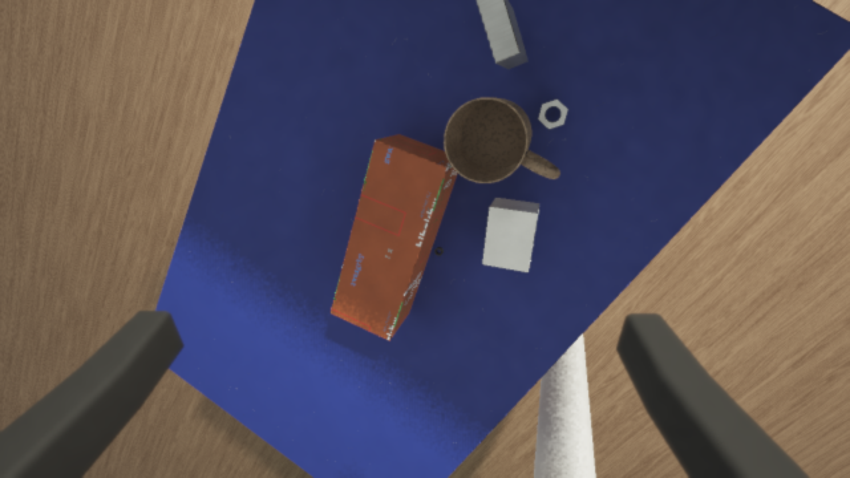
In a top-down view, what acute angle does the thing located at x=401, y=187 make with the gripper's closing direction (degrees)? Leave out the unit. 72
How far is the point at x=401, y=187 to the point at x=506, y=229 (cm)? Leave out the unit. 11.9
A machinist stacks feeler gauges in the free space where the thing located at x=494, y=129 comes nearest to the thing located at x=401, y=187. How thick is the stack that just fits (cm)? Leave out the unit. 0.5
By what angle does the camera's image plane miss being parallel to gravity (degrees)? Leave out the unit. 65
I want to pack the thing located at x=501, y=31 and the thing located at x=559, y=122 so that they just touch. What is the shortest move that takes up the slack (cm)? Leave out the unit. 4.6
